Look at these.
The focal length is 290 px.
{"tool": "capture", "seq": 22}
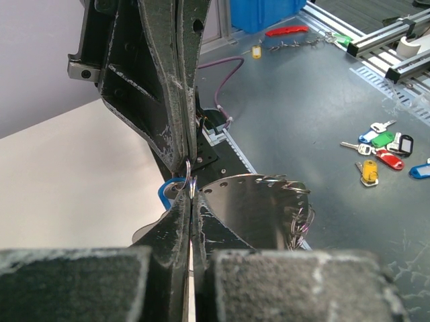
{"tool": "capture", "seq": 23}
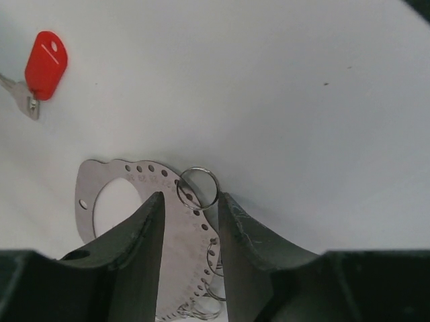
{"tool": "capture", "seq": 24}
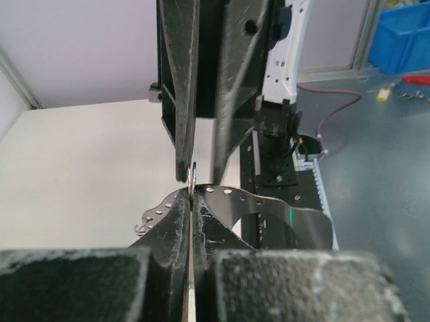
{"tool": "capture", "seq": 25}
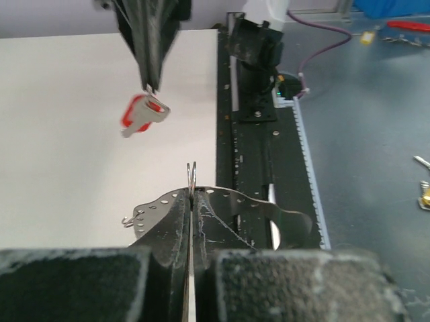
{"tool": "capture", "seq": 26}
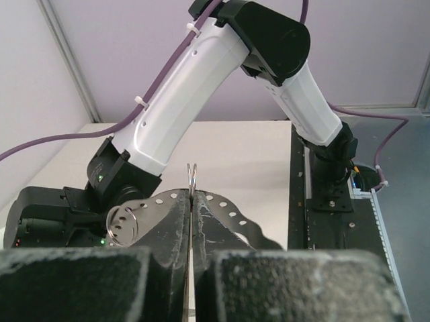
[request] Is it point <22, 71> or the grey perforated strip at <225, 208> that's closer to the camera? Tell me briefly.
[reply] Closer: the grey perforated strip at <225, 208>
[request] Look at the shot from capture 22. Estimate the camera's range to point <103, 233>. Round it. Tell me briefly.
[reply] Approximately 0.51m.
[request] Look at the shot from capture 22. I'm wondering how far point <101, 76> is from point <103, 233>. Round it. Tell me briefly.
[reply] Estimated: 0.41m.
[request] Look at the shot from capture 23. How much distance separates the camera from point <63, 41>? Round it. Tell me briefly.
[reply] Close to 0.15m.
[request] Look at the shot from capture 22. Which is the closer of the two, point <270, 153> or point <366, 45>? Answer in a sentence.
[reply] Point <270, 153> is in front.
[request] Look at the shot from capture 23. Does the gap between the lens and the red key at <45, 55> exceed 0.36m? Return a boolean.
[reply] False
